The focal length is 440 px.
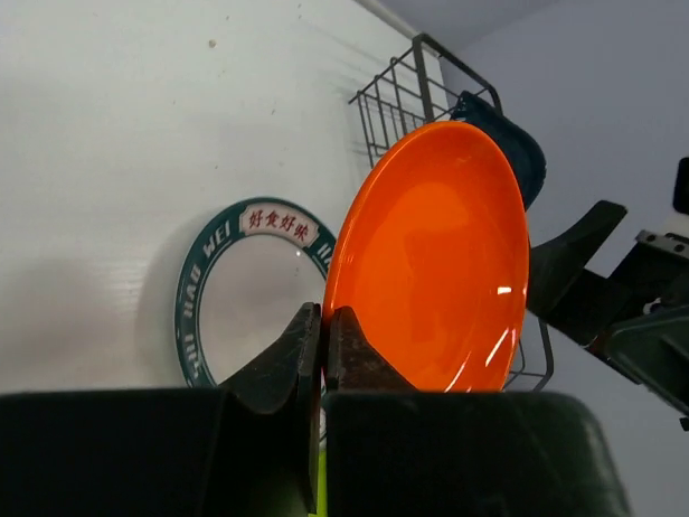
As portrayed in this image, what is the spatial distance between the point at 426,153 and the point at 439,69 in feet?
2.239

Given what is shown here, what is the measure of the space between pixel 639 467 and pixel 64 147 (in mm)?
868

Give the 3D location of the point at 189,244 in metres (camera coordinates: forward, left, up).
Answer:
(0.306, 0.108, 0.010)

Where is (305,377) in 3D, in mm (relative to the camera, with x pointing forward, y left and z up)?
(85, 7, -23)

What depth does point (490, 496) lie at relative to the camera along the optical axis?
0.094ft

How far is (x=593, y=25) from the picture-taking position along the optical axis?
0.693m

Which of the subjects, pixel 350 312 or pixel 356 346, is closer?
pixel 356 346

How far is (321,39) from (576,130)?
0.466m

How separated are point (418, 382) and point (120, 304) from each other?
18.2cm

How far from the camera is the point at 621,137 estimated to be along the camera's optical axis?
679 millimetres

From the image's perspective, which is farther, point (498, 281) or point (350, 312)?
point (498, 281)

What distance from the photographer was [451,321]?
0.691 ft

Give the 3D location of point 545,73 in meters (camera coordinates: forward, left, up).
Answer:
(0.737, -0.340, 0.313)

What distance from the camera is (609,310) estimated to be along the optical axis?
0.286 metres

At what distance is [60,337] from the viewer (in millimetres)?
233

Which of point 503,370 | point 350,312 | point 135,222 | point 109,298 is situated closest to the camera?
point 350,312

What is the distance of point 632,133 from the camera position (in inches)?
26.42

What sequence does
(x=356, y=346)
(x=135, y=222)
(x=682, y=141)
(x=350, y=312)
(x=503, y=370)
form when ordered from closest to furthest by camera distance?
(x=356, y=346), (x=350, y=312), (x=503, y=370), (x=135, y=222), (x=682, y=141)

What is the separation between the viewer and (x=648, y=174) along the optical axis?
662 millimetres

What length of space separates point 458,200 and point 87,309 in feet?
0.687

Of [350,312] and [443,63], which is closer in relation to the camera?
[350,312]

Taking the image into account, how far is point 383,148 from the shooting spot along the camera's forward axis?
54.3 cm

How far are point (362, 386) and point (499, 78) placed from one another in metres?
0.825
